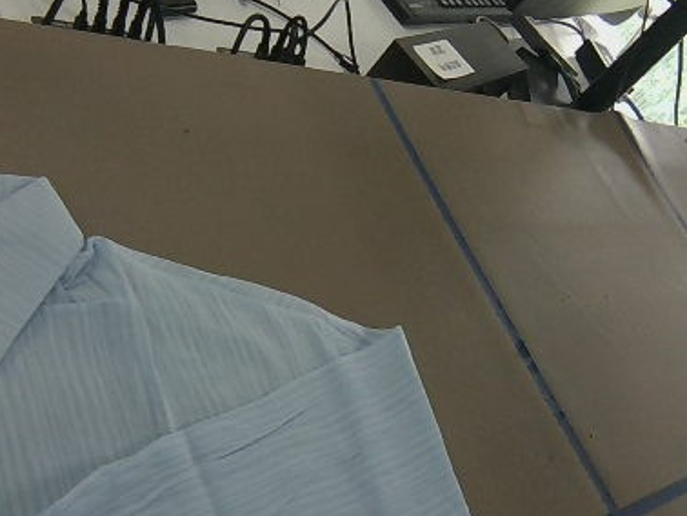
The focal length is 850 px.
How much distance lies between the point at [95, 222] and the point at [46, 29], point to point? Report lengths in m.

0.147 m

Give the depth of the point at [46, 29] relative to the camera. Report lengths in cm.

52.3 cm

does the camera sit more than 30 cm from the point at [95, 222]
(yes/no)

Yes

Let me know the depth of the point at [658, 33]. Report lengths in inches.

42.0 in

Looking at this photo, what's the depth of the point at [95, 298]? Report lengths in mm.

420 mm

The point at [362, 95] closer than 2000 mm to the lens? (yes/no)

Yes

